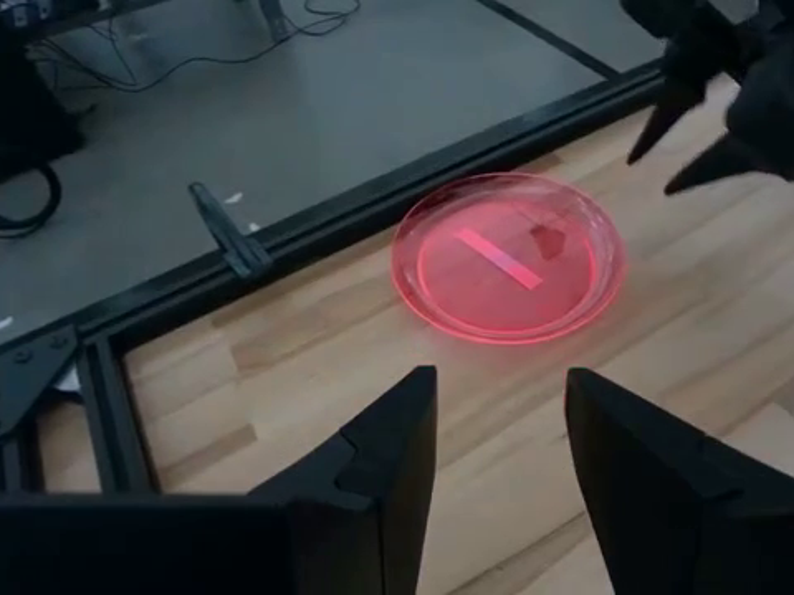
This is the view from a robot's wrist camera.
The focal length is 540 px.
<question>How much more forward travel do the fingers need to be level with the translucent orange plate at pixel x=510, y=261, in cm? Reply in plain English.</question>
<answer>Roughly 26.5 centimetres.</answer>
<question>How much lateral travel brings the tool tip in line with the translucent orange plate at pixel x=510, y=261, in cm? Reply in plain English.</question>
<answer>2.4 centimetres right, more or less.</answer>
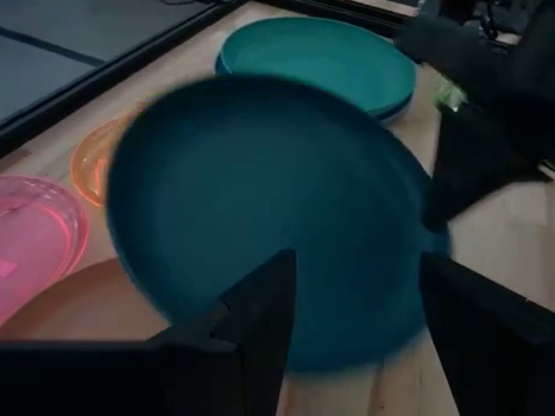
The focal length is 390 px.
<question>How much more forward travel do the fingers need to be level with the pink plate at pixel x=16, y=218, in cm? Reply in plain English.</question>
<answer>Roughly 19.8 centimetres.</answer>
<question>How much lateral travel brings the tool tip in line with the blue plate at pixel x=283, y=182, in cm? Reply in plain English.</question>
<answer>4.0 centimetres left, more or less.</answer>
